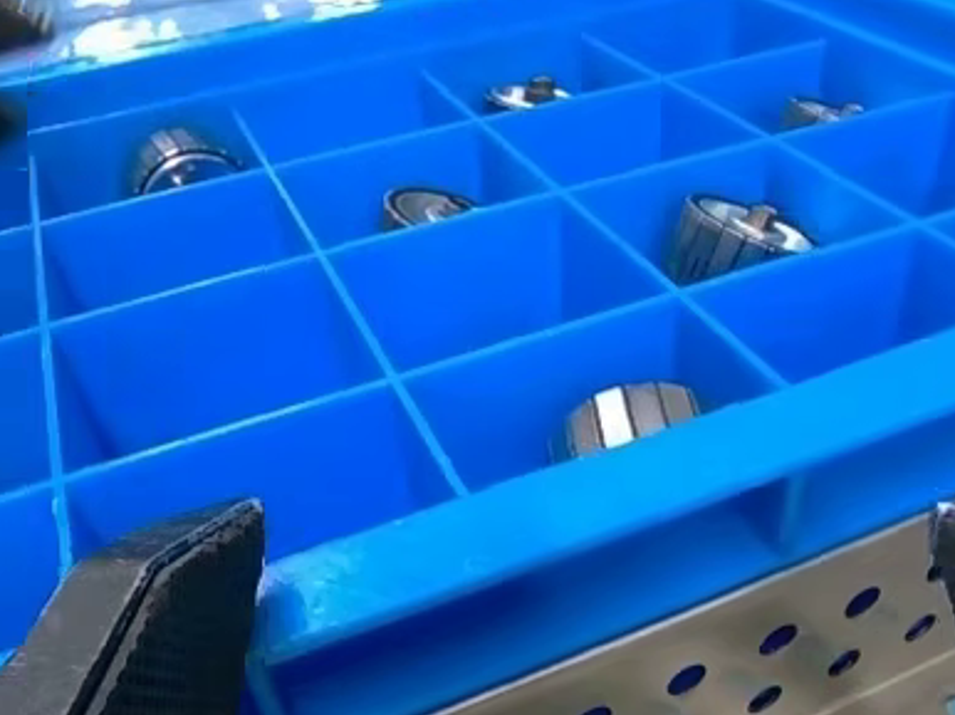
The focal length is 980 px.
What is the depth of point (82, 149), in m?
0.268
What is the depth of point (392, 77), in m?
0.294
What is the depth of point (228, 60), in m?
0.275
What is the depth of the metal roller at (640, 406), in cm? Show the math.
True size ≈ 2.2 cm
Opposite edges: (563, 436), (688, 389)
Size in pixels = √((688 - 563)² + (436 - 389)²) = 134 px
Depth = focal length × true size / size in pixels = 980 × 2.2 / 134 = 16.1 cm
